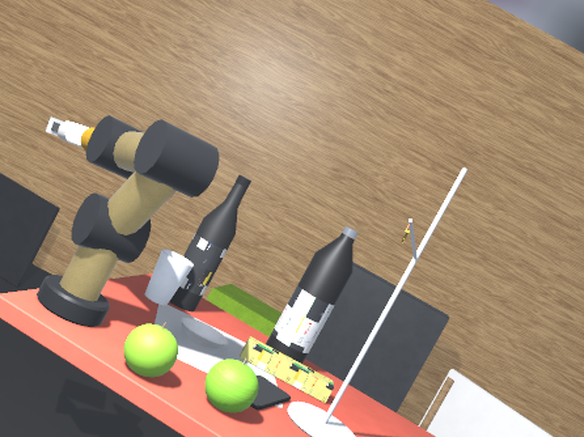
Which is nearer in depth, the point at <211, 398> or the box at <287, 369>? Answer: point at <211, 398>
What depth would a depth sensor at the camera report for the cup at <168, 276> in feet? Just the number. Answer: 5
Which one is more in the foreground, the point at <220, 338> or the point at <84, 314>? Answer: point at <84, 314>
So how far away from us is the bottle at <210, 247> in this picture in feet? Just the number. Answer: 5
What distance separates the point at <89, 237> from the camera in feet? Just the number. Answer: 4
